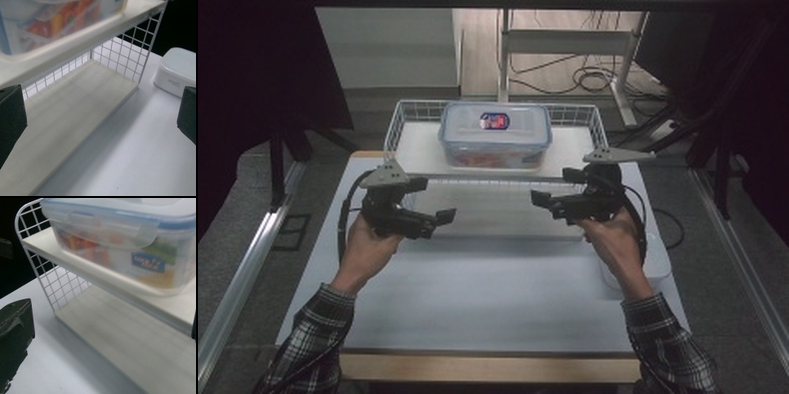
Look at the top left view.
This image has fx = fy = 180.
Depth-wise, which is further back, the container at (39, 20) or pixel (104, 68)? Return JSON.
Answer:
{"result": "pixel (104, 68)"}
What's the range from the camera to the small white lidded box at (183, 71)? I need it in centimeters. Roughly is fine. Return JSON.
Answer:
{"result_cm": 41}
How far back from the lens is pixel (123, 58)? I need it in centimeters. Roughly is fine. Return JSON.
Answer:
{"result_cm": 54}
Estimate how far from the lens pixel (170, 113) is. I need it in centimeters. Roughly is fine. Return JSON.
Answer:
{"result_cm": 40}
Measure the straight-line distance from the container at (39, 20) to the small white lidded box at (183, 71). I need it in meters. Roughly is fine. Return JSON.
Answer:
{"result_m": 0.36}
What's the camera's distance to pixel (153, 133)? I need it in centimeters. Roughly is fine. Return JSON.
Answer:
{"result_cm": 36}
